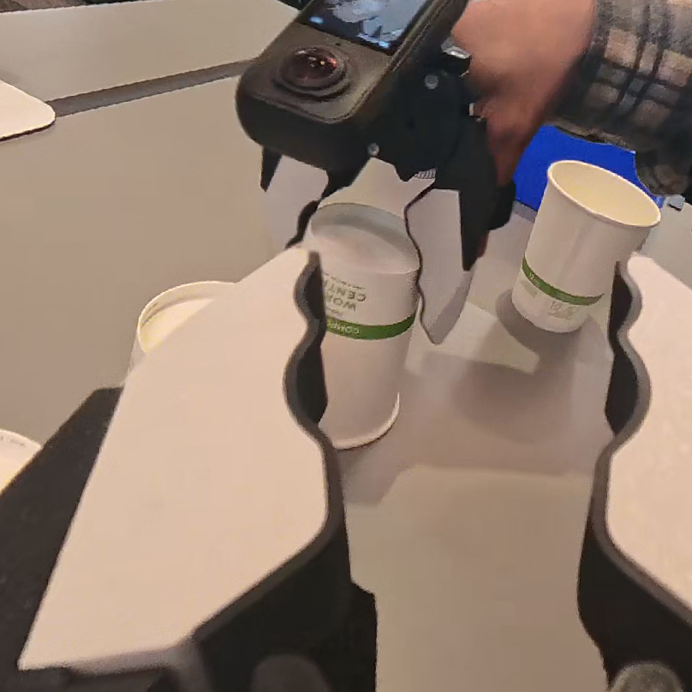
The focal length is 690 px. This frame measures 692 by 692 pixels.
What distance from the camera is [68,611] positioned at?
71mm

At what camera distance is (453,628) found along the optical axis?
32.1 centimetres

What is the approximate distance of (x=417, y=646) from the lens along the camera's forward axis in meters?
0.31

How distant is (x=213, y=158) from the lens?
0.60 m
